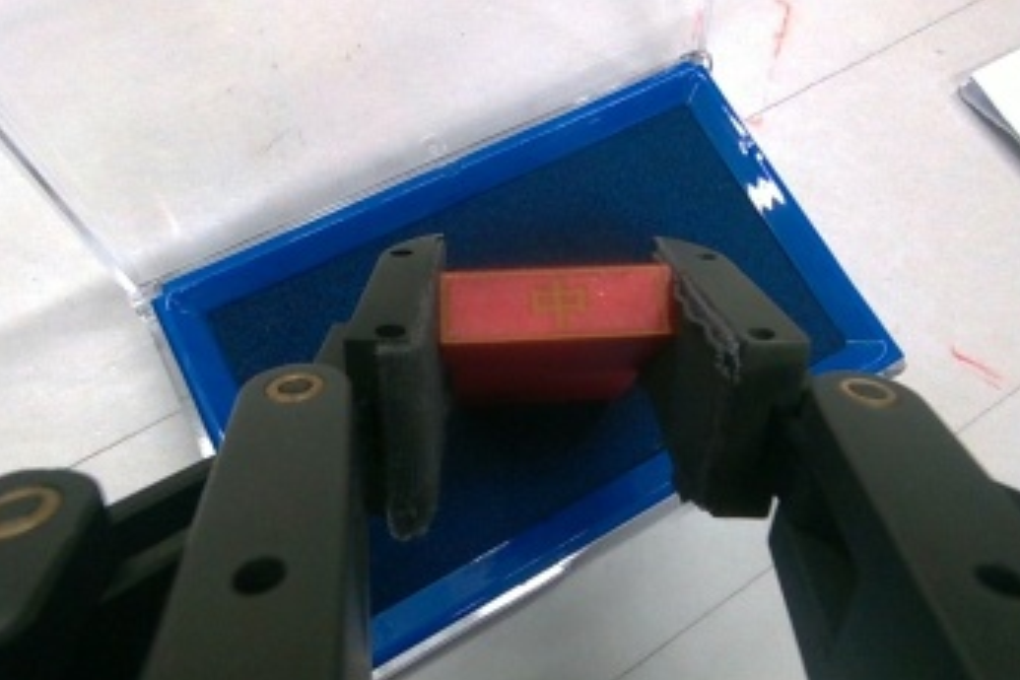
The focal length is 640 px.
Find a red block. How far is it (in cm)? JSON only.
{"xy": [554, 332], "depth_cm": 8.1}
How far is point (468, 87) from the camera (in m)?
0.163
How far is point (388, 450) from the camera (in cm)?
8.0
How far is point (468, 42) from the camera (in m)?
0.166
